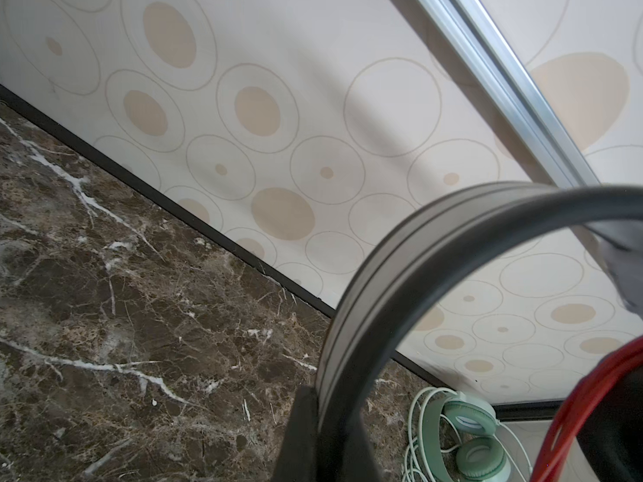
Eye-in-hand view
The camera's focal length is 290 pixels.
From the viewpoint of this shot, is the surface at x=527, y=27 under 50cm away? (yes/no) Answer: yes
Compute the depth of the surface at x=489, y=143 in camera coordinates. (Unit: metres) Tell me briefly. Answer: The surface at x=489, y=143 lies at roughly 0.318m from the camera.
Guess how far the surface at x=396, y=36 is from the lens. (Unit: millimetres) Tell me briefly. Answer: Relative to the camera, the surface at x=396, y=36 sits at a depth of 268mm.
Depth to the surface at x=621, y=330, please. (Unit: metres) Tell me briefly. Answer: The surface at x=621, y=330 lies at roughly 0.477m from the camera.
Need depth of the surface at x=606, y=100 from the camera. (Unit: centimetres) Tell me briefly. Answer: In this image, the depth of the surface at x=606, y=100 is roughly 26.5cm.
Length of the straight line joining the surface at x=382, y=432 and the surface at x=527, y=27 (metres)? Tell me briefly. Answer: Measured in 3D, the distance from the surface at x=382, y=432 to the surface at x=527, y=27 is 0.581m.
